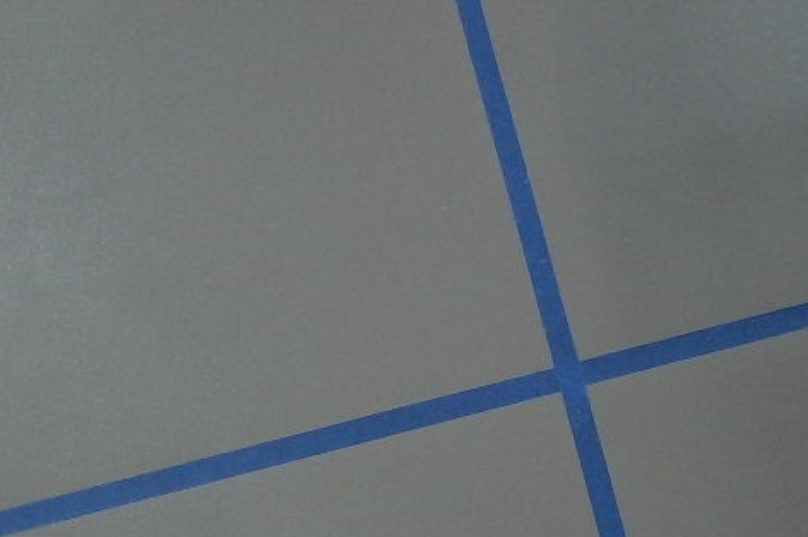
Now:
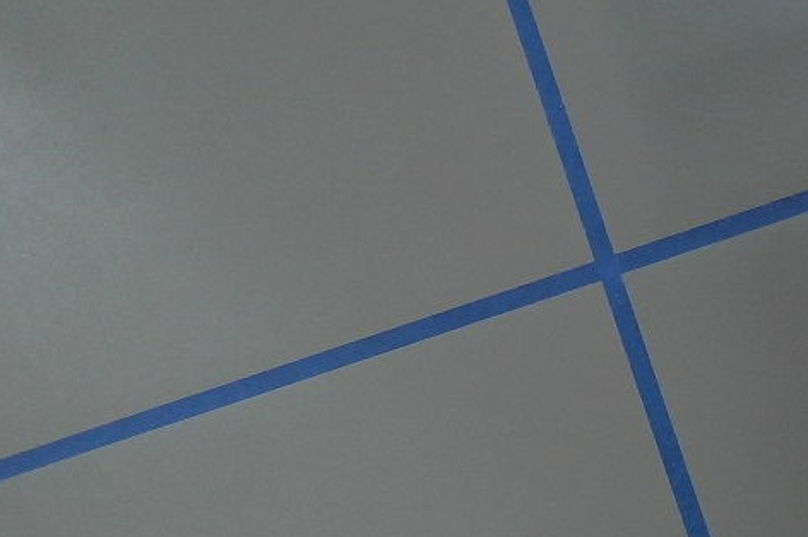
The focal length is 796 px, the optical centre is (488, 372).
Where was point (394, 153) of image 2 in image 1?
[325, 222]
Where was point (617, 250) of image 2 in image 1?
[579, 358]
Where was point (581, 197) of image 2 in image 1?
[543, 289]
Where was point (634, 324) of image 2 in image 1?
[598, 446]
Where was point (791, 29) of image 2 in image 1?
[803, 111]
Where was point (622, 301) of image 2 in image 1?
[584, 417]
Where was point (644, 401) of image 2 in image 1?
out of view
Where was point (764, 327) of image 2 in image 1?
[756, 461]
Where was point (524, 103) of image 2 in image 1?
[483, 175]
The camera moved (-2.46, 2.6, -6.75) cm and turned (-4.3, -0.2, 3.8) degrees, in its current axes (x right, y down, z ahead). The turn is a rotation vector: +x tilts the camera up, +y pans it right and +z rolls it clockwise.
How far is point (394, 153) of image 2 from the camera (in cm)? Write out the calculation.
In image 1: (325, 222)
Lens distortion: small
With the camera's turn undone = (325, 222) rotated by (4.3, 0.2, -3.8) degrees = (313, 171)
Parallax in x = 313 - 394 = -81 px
Pixels from centre = 313 - 488 = -175 px
Depth = (focal length * move right - pixels from centre * move ahead) / parallax = (796 * (-2.46) - (-175) * (-6.75)) / (-81) = (-1958.16 - 1181.25) / (-81) = -3139.41 / (-81) = 38.8 cm
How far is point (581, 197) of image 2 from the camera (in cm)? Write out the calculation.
In image 1: (543, 289)
Lens distortion: small
With the camera's turn undone = (543, 289) rotated by (4.3, 0.2, -3.8) degrees = (539, 224)
Parallax in x = 539 - 581 = -42 px
Pixels from centre = 539 - 488 = 51 px
Depth = (focal length * move right - pixels from centre * move ahead) / parallax = (796 * (-2.46) - 51 * (-6.75)) / (-42) = (-1958.16 - (-344.25)) / (-42) = -1613.91 / (-42) = 38.4 cm
